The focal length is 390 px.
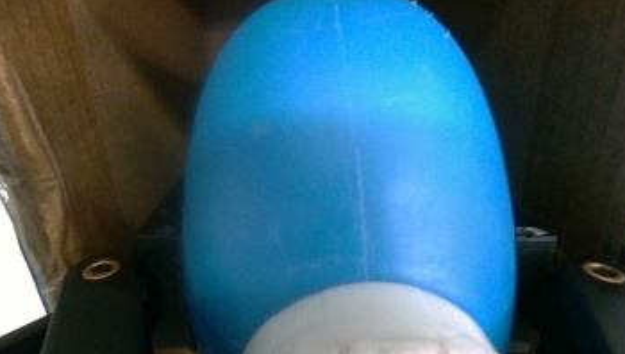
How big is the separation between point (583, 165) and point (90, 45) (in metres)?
0.101

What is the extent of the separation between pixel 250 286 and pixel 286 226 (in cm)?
1.3

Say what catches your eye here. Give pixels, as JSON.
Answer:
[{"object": "white cap", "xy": [374, 345]}]

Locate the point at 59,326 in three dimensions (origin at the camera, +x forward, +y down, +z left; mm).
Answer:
(58, 24, 40)

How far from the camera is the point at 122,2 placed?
9.3cm

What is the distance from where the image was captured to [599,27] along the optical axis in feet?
0.232

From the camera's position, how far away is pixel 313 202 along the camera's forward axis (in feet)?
0.226

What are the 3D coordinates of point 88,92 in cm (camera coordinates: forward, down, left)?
(7.3, -1.7, 4.4)

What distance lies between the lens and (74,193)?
65mm

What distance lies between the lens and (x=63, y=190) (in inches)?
2.41

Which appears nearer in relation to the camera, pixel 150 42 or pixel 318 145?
pixel 318 145

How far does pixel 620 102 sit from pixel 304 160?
54 mm

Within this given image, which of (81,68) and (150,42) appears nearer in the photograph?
(81,68)

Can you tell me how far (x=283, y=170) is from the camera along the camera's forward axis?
70mm

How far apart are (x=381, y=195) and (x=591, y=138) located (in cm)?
4.2

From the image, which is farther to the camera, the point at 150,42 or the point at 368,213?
the point at 150,42

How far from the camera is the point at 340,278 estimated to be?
0.219 ft

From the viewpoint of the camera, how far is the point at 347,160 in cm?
6.9
